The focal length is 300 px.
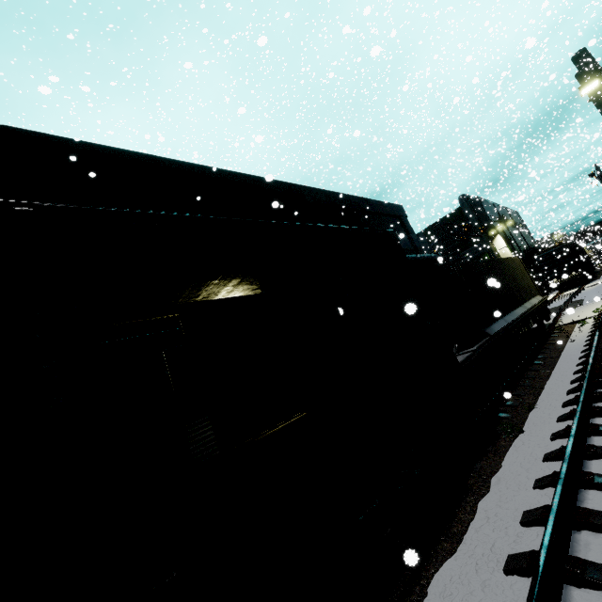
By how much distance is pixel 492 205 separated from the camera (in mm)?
44031

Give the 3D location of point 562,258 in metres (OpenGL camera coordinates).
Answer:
(29.05, 4.76, -33.50)

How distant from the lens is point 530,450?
17.2ft

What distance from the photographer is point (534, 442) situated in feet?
17.7

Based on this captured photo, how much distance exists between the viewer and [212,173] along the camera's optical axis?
11383 millimetres

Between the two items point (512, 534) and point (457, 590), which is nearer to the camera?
point (457, 590)

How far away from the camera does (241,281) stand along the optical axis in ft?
21.6

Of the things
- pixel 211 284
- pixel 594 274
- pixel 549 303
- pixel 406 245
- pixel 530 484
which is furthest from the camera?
pixel 594 274

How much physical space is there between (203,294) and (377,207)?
1564 centimetres

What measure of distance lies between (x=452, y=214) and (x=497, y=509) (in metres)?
43.8

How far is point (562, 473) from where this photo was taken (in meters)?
3.72

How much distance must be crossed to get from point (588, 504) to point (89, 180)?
40.0 feet

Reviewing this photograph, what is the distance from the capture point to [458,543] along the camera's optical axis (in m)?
3.85

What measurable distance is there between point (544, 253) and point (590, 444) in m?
39.1

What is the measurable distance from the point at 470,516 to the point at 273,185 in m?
12.8

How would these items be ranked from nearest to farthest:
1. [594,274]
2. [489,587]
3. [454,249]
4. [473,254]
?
[489,587] < [454,249] < [473,254] < [594,274]

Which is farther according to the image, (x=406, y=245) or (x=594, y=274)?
(x=594, y=274)

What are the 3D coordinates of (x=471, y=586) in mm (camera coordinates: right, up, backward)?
(1770, -2960, -3121)

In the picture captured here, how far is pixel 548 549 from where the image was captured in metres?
2.78

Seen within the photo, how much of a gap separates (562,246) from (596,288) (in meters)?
9.46

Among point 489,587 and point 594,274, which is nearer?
point 489,587

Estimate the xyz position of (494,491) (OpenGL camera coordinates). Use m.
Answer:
(2.94, -2.90, -4.58)

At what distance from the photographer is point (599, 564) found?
2.66m
